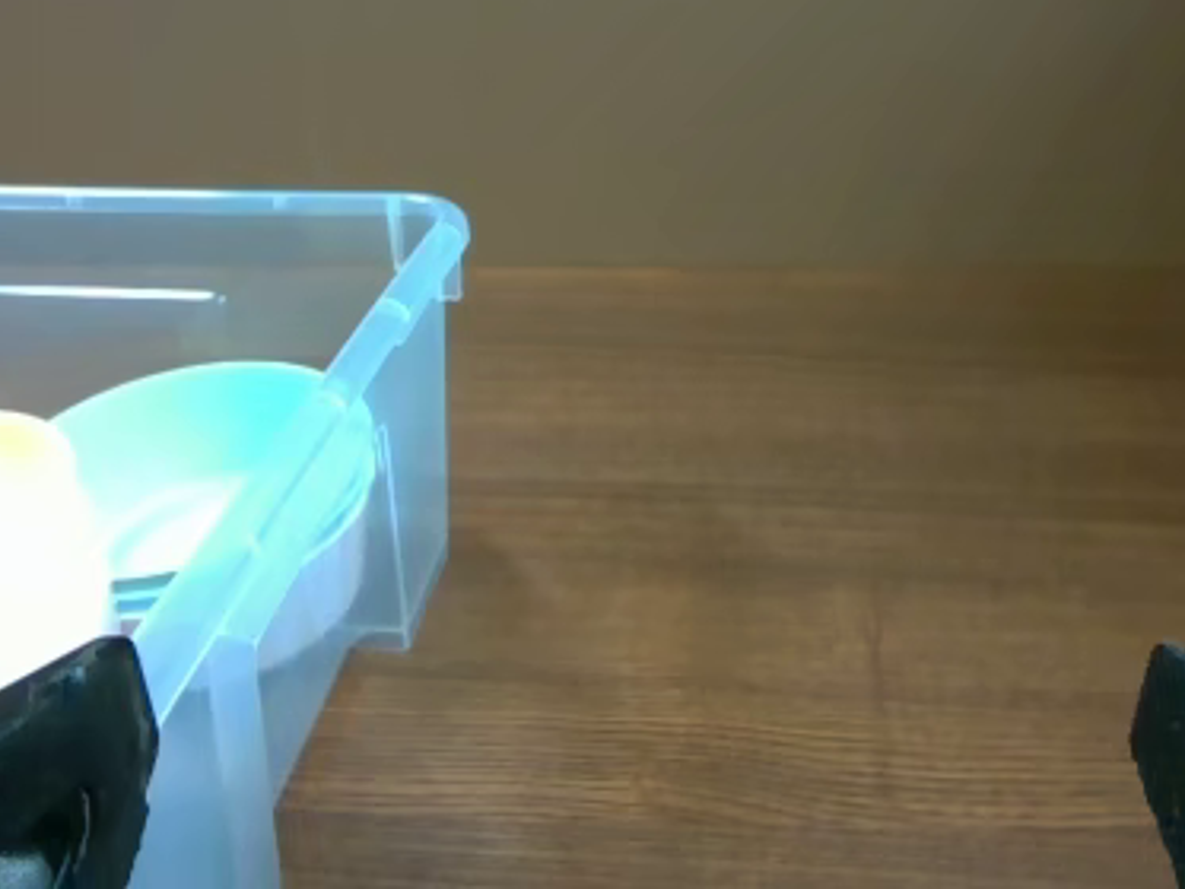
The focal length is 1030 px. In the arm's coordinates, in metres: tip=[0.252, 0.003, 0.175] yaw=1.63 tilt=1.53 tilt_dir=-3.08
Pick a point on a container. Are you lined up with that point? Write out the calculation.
Container: at (33, 296)
Spot straight below the gripper: below the picture
Error right in the picture ≈ -0.246 m
Error up in the picture ≈ 0.279 m
Picture right, in the arm's axes = (cos(yaw), sin(yaw)) = (cos(1.63), sin(1.63)) = (-0.059, 0.998)
Picture up, in the arm's axes = (-sin(yaw), cos(yaw)) = (-0.998, -0.059)
Move = error right × picture right + error up × picture up = -0.246 × (-0.059, 0.998) + 0.279 × (-0.998, -0.059) = (-0.264, -0.262) m
New position = tip + move = (0.252, 0.003) + (-0.264, -0.262) = (-0.012, -0.259) m
Length of the move = √((-0.264)² + (-0.262)²) = 0.372 m
Lined up (within 0.02 m)? 0.372 ≥ 0.02, so no
